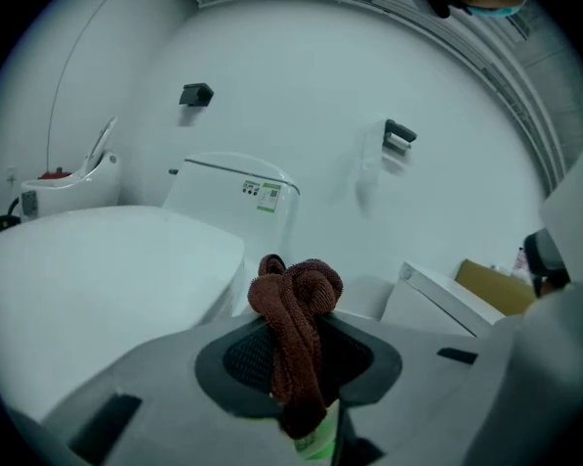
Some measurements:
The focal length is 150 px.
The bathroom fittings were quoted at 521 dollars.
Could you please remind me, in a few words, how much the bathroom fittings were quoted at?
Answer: 521 dollars
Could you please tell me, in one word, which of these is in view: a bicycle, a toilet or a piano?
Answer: Toilet
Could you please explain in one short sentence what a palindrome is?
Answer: A palindrome is a word or phrase that reads the same forwards and backwards.
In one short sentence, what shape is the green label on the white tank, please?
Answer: The green label is rectangular.
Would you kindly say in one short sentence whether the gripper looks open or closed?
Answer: The gripper looks closed around a brown cloth.
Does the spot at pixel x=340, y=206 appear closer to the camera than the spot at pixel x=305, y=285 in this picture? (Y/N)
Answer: N
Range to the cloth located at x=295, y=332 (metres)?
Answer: roughly 0.071 m
